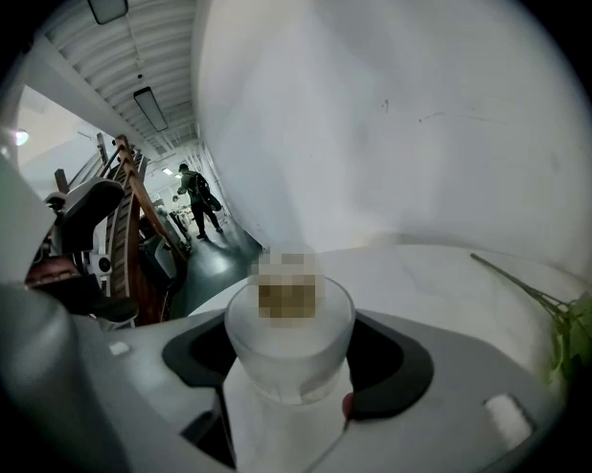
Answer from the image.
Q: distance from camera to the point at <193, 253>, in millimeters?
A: Close to 2602 mm.
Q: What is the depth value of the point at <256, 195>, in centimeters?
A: I'd say 105.4 cm.
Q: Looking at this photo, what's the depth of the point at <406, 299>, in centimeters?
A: Approximately 12.6 cm.
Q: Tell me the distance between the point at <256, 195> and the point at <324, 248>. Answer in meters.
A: Roughly 0.709 m.
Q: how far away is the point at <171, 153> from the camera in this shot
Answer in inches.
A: Roughly 122.9 in from the viewpoint.
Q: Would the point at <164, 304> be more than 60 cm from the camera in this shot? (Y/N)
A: Y
